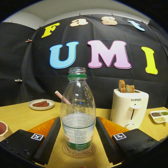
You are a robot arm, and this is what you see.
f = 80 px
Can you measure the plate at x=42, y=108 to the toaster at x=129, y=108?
46.3 centimeters
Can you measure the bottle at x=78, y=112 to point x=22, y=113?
46.7 centimeters
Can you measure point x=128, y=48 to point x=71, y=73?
66.4 centimeters
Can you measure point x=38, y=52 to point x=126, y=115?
114.1 centimeters
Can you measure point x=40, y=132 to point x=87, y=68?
59.5 centimeters
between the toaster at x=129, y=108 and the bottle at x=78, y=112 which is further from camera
The toaster
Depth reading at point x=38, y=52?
81.4 centimeters
